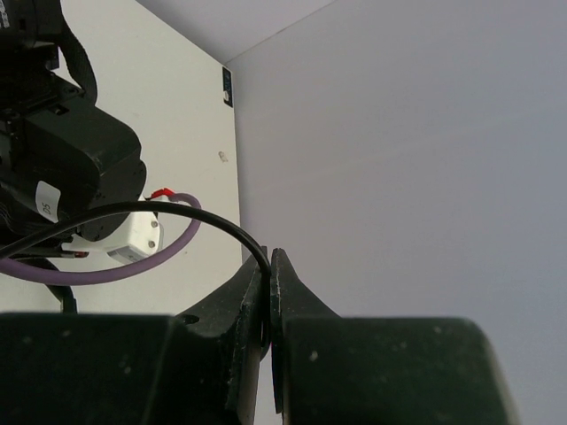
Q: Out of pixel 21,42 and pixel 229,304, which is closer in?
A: pixel 229,304
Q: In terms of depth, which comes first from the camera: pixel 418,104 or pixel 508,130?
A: pixel 508,130
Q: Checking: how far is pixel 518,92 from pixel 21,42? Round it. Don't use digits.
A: sixty-five centimetres
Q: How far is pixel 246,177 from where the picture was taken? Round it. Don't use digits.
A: eighty-six centimetres
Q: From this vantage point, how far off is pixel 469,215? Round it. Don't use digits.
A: fifty-seven centimetres
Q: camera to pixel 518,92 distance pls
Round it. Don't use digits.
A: fifty-six centimetres
